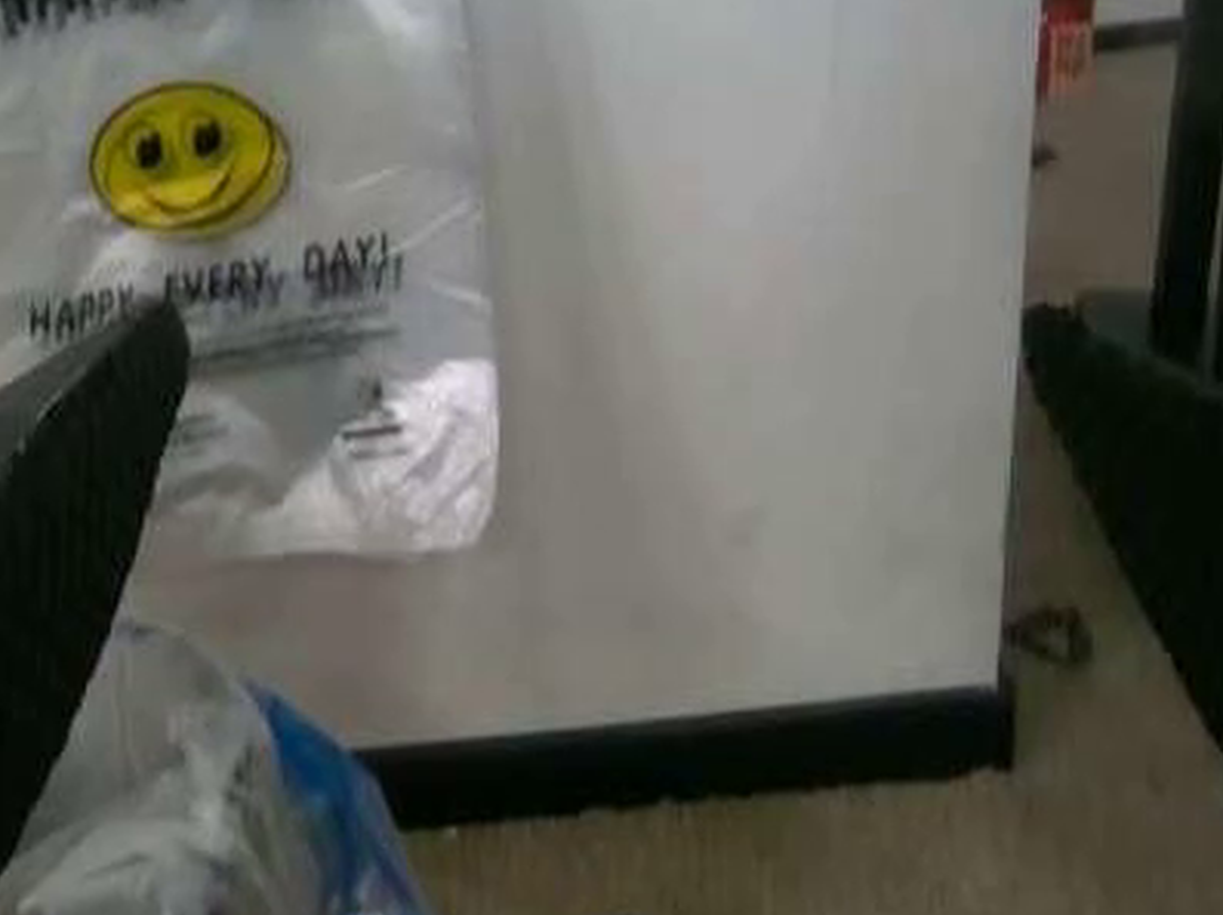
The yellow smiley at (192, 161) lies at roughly 21.5 inches from the camera.
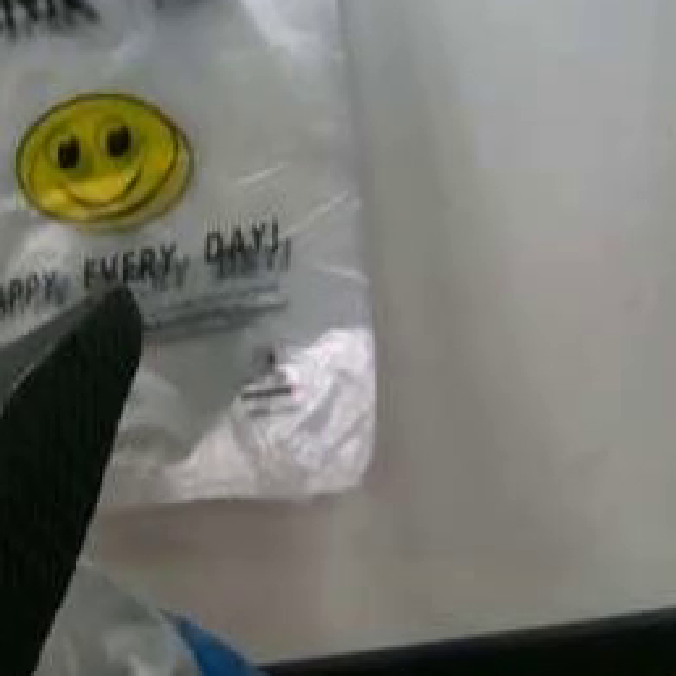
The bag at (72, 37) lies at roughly 20.4 inches from the camera.
